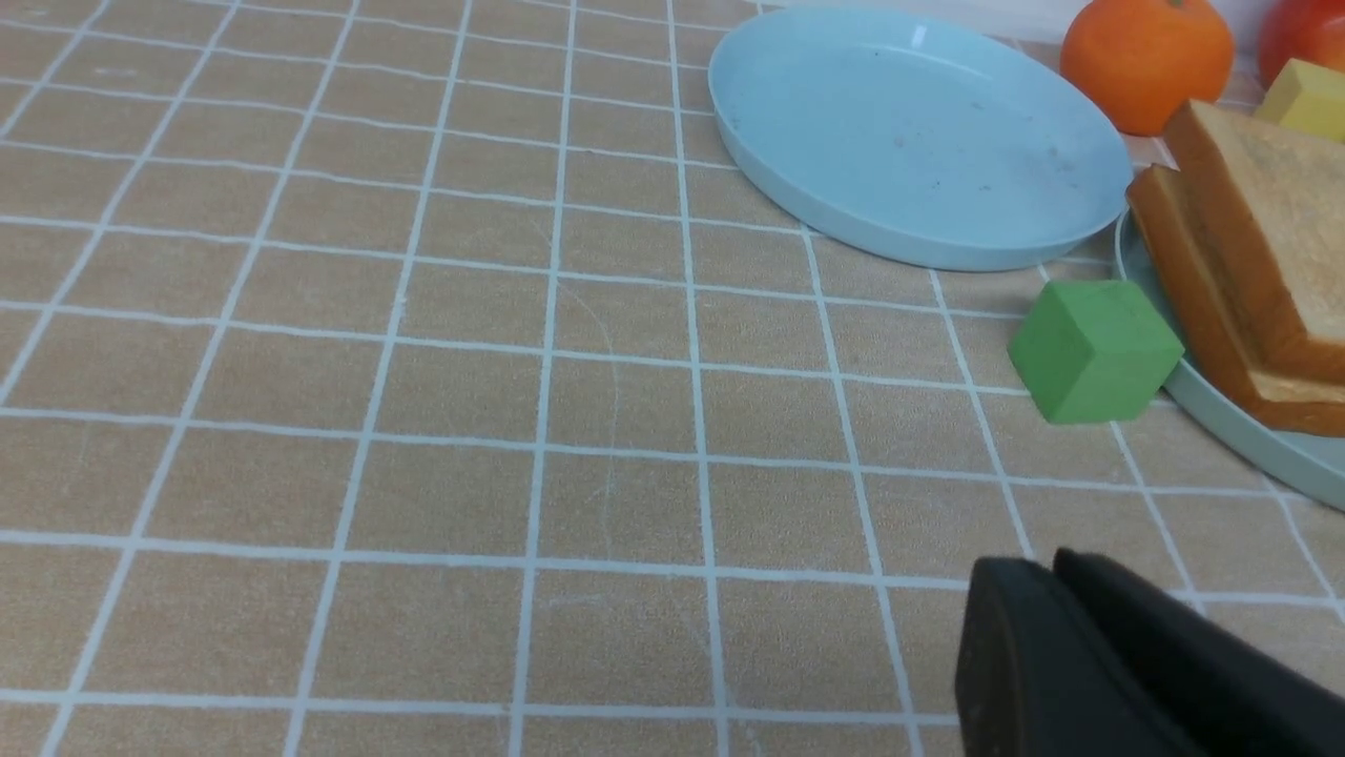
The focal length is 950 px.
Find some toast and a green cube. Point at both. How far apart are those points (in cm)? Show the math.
Toast: at (1271, 222), depth ≈ 31.8 cm
Green cube: at (1093, 347), depth ≈ 29.3 cm
Difference across the image ≈ 8.3 cm
Depth difference = 31.8 − 29.3 = 2.5 cm
Total distance = √(difference across the image² + depth difference²) = √(8.3² + 2.5²) = 8.7 cm
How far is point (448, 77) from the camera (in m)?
0.40
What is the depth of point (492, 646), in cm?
22.5
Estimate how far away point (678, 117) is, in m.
0.41
